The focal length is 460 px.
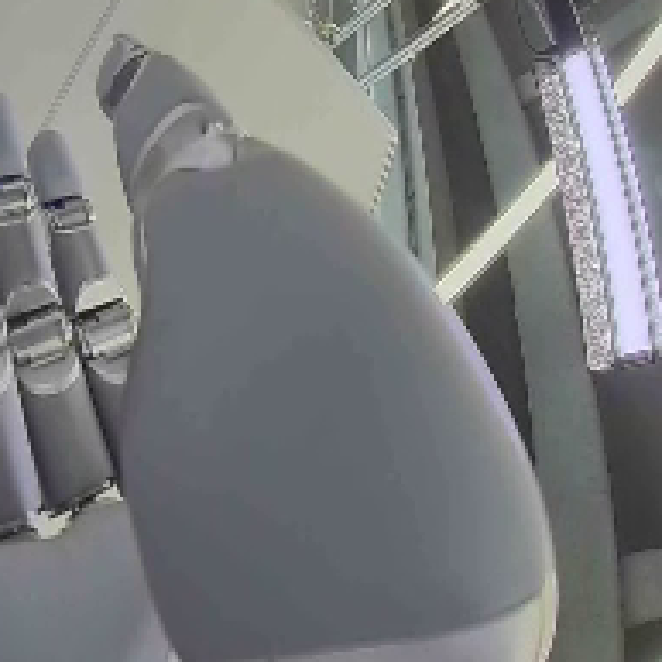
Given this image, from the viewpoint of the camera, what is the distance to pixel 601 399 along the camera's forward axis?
85.62 inches

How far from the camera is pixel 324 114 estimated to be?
1.410 meters

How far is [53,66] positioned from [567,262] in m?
2.421

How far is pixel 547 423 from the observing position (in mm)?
2333

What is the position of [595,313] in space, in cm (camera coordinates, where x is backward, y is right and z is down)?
(-60.0, 36.1, -0.5)

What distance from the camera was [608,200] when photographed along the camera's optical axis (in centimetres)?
59.9

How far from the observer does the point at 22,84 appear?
90.0 centimetres

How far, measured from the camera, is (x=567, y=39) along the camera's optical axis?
62.6 cm

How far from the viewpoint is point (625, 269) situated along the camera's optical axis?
579 mm

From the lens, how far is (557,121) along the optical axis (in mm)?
641

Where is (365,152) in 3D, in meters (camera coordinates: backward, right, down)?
(-1.531, 0.126, -0.474)

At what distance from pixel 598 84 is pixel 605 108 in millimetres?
31

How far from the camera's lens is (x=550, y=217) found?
2448 millimetres

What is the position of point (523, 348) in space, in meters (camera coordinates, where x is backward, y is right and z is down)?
(-2.480, 1.040, 0.101)
